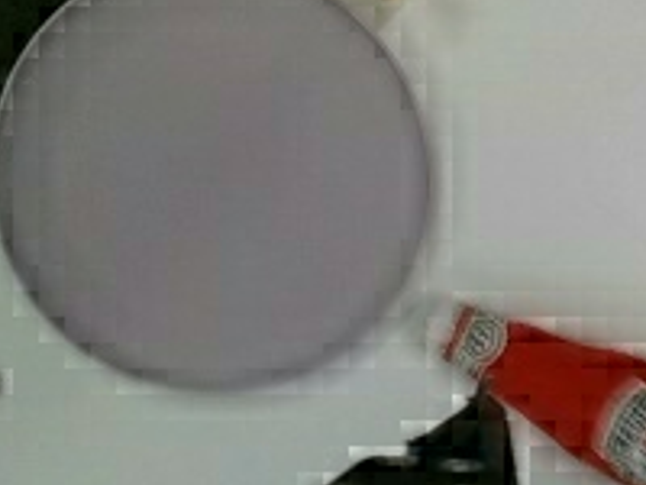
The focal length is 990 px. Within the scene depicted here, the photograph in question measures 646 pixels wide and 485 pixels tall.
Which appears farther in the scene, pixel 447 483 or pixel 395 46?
pixel 395 46

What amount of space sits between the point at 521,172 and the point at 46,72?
10.80 inches

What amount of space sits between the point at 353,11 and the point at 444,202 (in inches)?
4.80

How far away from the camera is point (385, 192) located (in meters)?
0.58

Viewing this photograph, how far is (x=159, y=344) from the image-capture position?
58.5 cm

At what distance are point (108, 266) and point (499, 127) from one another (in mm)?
238

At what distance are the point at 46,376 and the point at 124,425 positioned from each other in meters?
0.05

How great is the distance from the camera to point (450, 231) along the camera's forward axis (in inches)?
22.83

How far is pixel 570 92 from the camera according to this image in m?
0.58

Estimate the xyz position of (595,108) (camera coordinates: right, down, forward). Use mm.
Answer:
(161, -80, 576)

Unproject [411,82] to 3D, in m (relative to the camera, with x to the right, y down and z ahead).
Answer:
(0.052, -0.094, 0.583)

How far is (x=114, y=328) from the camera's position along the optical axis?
1.920 feet

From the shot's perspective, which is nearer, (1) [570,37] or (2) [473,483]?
(2) [473,483]

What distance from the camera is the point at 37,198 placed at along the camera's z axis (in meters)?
0.59

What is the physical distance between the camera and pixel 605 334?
571 mm

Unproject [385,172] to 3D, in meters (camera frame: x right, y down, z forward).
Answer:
(0.036, -0.040, 0.578)

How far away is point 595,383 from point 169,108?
286 millimetres

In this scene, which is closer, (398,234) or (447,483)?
(447,483)

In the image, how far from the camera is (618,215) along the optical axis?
573 mm

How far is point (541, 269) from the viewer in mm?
575

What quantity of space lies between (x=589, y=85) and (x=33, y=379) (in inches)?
14.28
